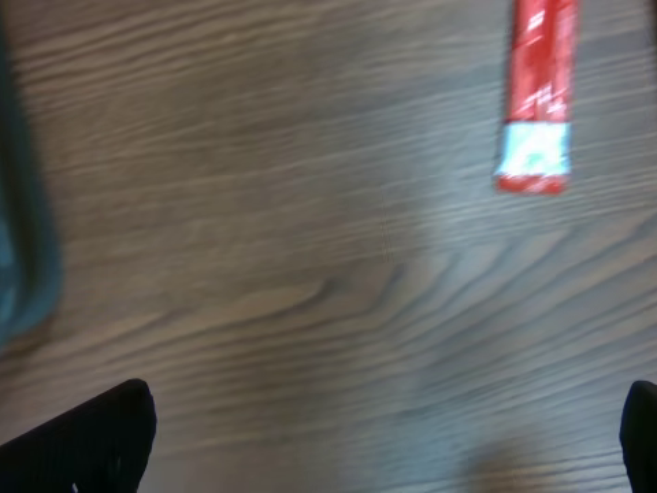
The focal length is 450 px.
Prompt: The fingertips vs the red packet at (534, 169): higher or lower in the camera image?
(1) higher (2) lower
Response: (2) lower

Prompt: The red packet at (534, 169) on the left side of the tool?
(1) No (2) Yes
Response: (1) No

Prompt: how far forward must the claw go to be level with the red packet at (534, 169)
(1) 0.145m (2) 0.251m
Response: (1) 0.145m

